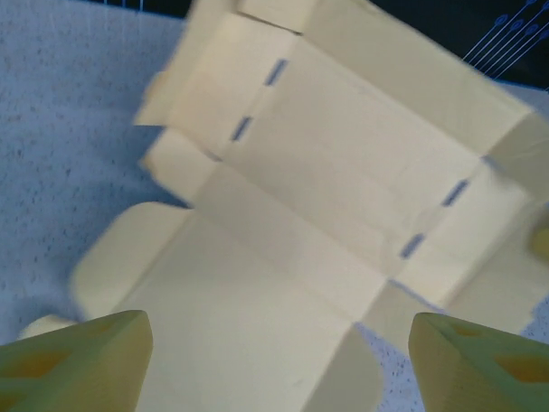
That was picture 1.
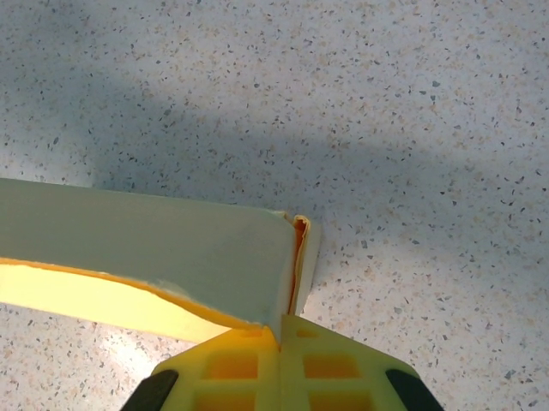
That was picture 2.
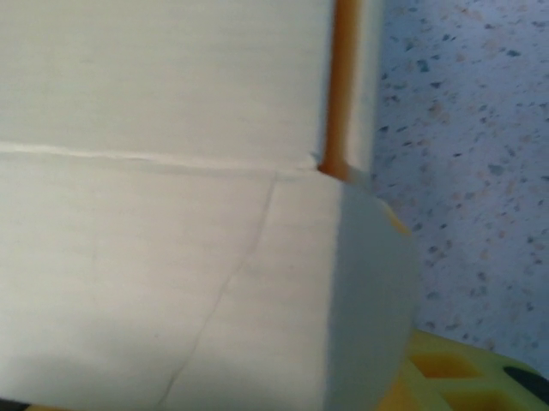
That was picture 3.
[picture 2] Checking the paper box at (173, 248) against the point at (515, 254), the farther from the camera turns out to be the point at (515, 254).
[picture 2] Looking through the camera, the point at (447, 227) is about 0.188 m away.
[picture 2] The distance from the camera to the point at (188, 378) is 0.061 m.
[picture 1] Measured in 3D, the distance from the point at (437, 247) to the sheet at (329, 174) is 0.090 m.
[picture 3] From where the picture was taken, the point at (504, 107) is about 0.104 m away.
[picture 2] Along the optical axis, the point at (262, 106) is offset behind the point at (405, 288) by 0.030 m.
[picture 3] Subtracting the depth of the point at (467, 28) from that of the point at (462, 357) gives -0.043 m.
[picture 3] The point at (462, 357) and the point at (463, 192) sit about 0.053 m from each other.
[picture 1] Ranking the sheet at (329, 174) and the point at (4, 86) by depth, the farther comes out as the point at (4, 86).
